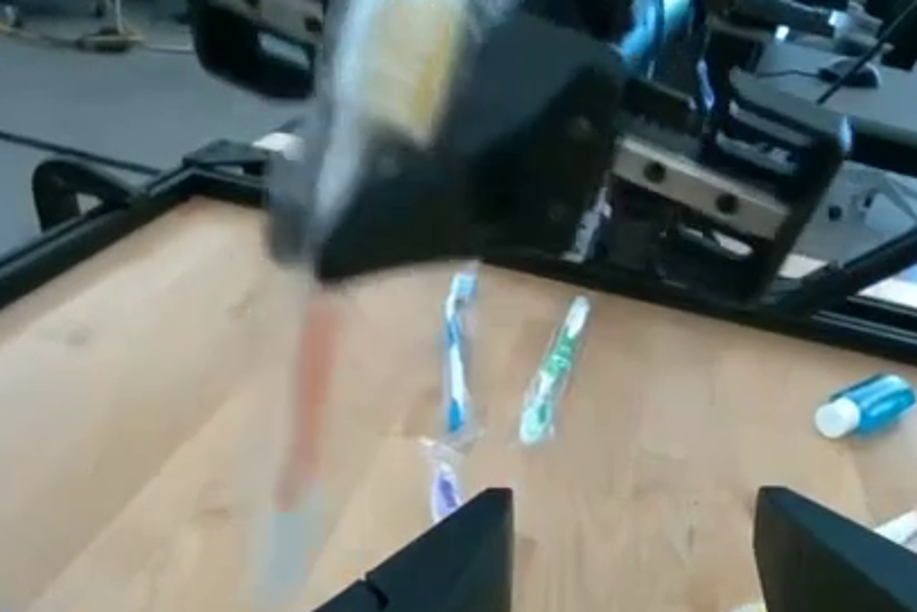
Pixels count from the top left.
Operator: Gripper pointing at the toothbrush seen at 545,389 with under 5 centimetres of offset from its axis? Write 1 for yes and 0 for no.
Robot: 0
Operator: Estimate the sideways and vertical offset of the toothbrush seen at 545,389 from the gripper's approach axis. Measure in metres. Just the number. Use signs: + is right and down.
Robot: [-0.023, 0.105]
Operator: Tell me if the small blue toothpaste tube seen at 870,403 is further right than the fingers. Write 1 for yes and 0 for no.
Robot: 1
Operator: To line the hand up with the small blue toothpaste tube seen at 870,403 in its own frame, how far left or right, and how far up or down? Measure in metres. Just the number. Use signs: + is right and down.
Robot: [0.197, 0.125]
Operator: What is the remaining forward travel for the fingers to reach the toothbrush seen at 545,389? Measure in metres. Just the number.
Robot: 0.337
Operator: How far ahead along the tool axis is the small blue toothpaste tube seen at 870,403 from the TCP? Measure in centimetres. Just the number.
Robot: 36.5
